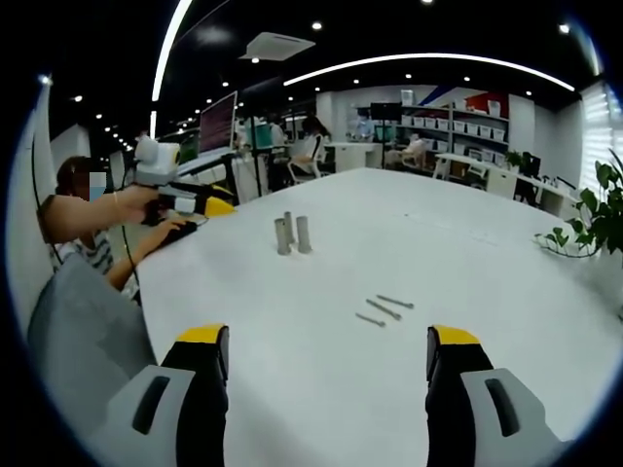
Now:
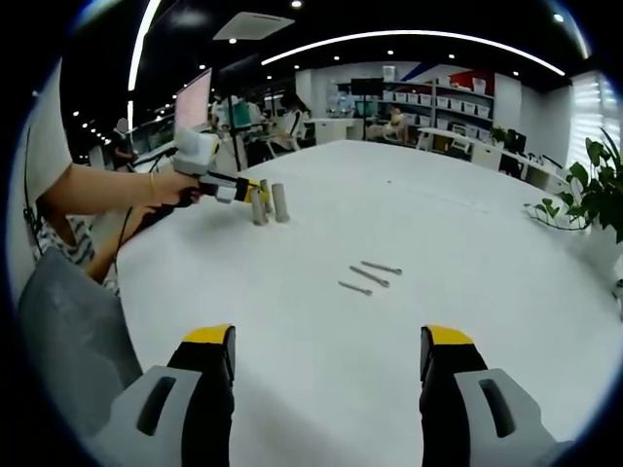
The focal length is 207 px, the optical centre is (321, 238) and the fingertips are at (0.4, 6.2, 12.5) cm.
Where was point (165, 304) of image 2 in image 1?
[188, 320]
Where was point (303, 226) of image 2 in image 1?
[322, 257]
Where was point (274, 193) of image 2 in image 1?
[299, 225]
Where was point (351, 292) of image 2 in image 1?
[365, 324]
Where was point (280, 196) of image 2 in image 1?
[304, 228]
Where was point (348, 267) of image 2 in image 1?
[364, 299]
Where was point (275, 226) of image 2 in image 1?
[297, 256]
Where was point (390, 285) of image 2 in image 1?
[402, 318]
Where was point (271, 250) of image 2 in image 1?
[292, 280]
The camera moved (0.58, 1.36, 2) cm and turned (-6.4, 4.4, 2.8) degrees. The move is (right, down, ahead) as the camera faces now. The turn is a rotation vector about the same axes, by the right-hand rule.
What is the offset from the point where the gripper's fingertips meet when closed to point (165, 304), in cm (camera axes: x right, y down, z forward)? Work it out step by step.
Same point in image 1: (188, 320)
Lens distortion: too large to triangulate
Estimated depth ≈ 19.8 cm
Right of the camera ≈ -19.7 cm
Down from the camera ≈ 8.4 cm
From the fingertips = (right, down, depth) - fingertips = (-19.7, 8.4, 19.8) - (0.4, 6.2, 12.5) = (-20.1, 2.2, 7.3) cm
Would the fingertips close on that exact spot? no
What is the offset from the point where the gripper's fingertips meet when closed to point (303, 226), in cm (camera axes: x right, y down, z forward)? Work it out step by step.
Same point in image 1: (322, 257)
Lens distortion: small
Corrected for the turn = (322, 257) rotated by (6.4, -4.4, -2.8) degrees = (306, 234)
Shift in y = 234 - 226 = 8 px, too small to triangulate
Estimated depth ≈ 33.1 cm
Right of the camera = (x - centre x) · depth / focal length = (303 - 321) · 33.1 / 207 = -2.9 cm
Down from the camera = (y - centre y) · depth / focal length = (226 - 238) · 33.1 / 207 = -1.9 cm
From the fingertips = (right, down, depth) - fingertips = (-2.9, -1.9, 33.1) - (0.4, 6.2, 12.5) = (-3.3, -8.1, 20.6) cm
Would the fingertips close on that exact spot? no
